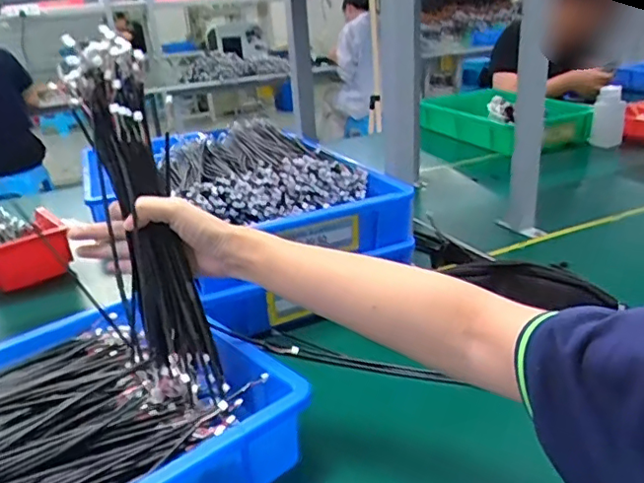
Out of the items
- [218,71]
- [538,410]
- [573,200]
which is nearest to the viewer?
[538,410]

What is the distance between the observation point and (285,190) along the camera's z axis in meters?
0.722

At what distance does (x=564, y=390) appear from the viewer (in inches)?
11.40

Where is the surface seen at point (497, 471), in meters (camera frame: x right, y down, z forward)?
(0.142, 0.186, 0.449)

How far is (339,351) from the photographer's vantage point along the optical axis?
632 millimetres

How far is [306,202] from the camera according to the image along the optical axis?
2.360ft

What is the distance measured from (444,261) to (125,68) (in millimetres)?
495

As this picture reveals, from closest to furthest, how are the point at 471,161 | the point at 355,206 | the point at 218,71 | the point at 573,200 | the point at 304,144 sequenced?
the point at 355,206 → the point at 304,144 → the point at 573,200 → the point at 471,161 → the point at 218,71

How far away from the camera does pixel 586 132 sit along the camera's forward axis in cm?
136.0

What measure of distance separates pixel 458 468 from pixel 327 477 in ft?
0.358

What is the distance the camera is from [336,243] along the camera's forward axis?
2.185 feet

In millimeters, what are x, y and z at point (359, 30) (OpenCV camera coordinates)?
(154, -873, 2290)

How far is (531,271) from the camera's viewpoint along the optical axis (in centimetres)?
59.9

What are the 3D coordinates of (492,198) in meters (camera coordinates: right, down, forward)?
(0.326, -0.082, 1.061)

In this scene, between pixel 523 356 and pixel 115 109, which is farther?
pixel 115 109

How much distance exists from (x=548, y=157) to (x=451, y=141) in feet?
0.932

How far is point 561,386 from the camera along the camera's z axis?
11.46 inches

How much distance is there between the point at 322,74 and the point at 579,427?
275.9 centimetres

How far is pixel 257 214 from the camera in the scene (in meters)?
0.710

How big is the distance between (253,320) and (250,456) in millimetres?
242

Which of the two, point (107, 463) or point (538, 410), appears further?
point (107, 463)

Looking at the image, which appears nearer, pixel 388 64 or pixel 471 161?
pixel 388 64

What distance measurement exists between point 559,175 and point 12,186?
7.367 feet
